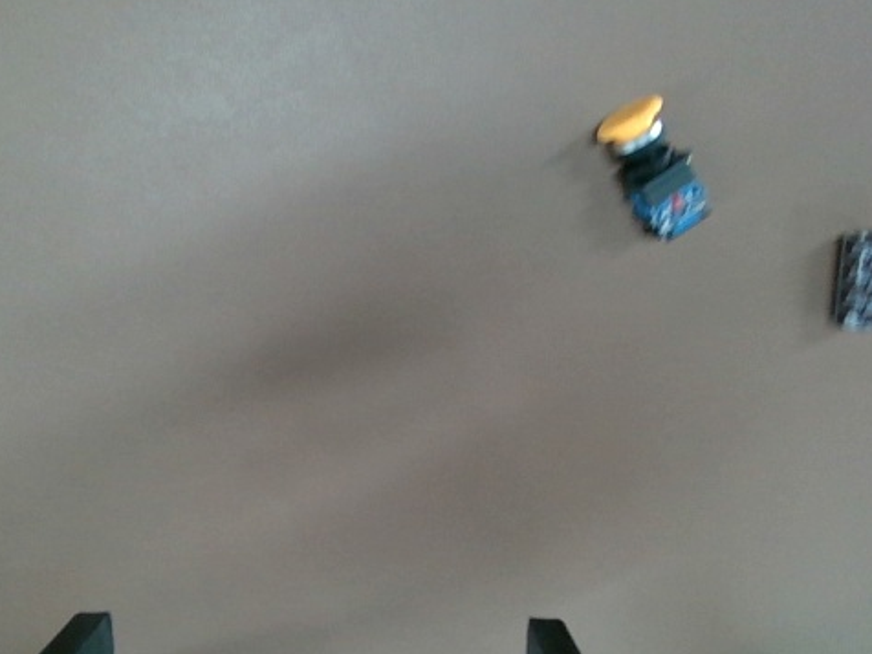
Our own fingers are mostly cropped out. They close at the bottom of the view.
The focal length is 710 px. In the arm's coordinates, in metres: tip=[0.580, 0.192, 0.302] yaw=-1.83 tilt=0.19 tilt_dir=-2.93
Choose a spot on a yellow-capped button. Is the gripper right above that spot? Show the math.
Yellow-capped button: pixel (627, 123)
Going straight down, the gripper lands at: (308, 337)
Offset right in the image ≈ 0.190 m
Offset up in the image ≈ 0.128 m
Image right, in the arm's axes = (cos(yaw), sin(yaw)) = (cos(-1.83), sin(-1.83)) = (-0.256, -0.967)
Image up, in the arm's axes = (-sin(yaw), cos(yaw)) = (0.967, -0.256)
Move = offset right × image right + offset up × image up = 0.190 × (-0.256, -0.967) + 0.128 × (0.967, -0.256) = (0.075, -0.216) m
New position = tip + move = (0.580, 0.192) + (0.075, -0.216) = (0.655, -0.024) m
Length of the move = √(0.075² + (-0.216)²) = 0.229 m
Lined up (within 0.02 m)? 0.229 ≥ 0.02, so no
